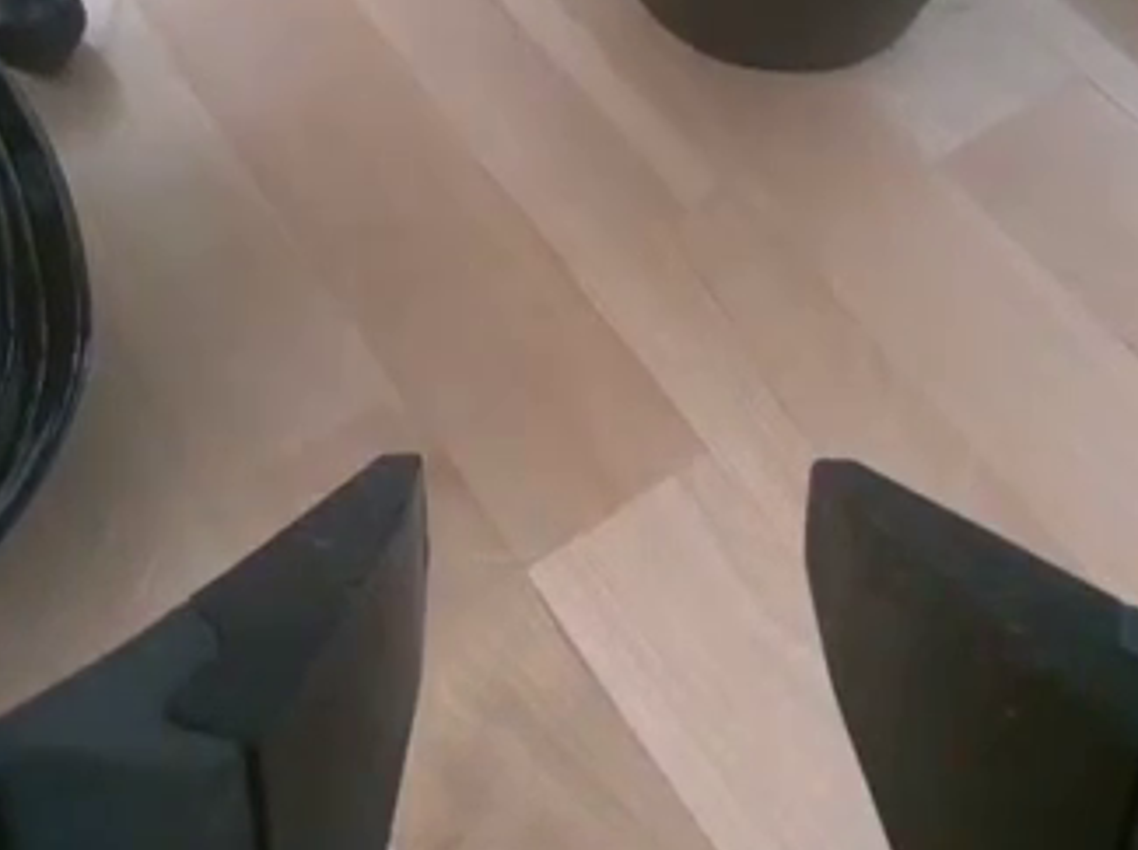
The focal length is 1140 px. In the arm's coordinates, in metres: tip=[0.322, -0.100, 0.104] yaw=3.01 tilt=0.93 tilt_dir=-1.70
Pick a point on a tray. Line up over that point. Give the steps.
Tray: pixel (22, 236)
Going straight down, the gripper lands at: (588, 785)
Offset right in the image: about -0.102 m
Offset up in the image: about 0.083 m
Image right, in the arm's axes = (cos(yaw), sin(yaw)) = (cos(3.01), sin(3.01)) = (-0.991, 0.131)
Image up, in the arm's axes = (-sin(yaw), cos(yaw)) = (-0.131, -0.991)
Move = offset right * image right + offset up * image up = -0.102 * (-0.991, 0.131) + 0.083 * (-0.131, -0.991) = (0.090, -0.096) m
Target = tip + move = (0.322, -0.100) + (0.090, -0.096) = (0.412, -0.196) m
Length of the move = sqrt(0.090^2 + (-0.096)^2) = 0.132 m
Already lined up (within 0.02 m)? 0.132 >= 0.02, so no
